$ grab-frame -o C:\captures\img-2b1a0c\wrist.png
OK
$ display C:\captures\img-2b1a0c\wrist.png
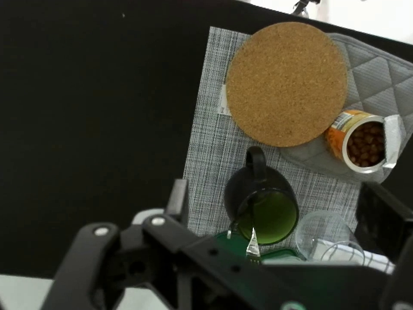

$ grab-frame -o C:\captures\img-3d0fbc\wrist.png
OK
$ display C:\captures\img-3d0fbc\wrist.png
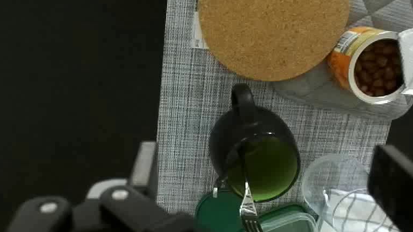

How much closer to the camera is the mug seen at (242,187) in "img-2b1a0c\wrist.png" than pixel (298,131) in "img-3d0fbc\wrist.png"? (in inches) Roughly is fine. 4 inches
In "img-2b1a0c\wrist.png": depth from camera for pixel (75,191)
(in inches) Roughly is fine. about 20 inches
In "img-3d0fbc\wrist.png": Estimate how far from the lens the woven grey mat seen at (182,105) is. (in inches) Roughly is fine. about 20 inches
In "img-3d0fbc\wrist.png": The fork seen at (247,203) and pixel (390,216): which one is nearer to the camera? pixel (390,216)
